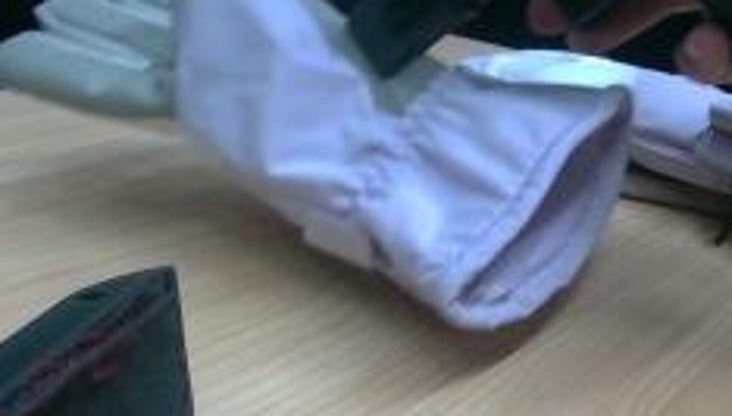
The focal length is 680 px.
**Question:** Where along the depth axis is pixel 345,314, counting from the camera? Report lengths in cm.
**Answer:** 23.7 centimeters

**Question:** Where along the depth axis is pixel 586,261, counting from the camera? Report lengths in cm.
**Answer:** 26.7 centimeters

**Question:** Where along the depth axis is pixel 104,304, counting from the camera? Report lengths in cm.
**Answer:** 7.9 centimeters

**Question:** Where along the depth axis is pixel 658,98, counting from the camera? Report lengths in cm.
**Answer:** 31.6 centimeters

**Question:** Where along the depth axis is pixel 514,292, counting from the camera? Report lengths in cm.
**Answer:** 20.9 centimeters

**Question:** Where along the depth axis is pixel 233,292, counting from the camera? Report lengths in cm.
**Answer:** 25.1 centimeters

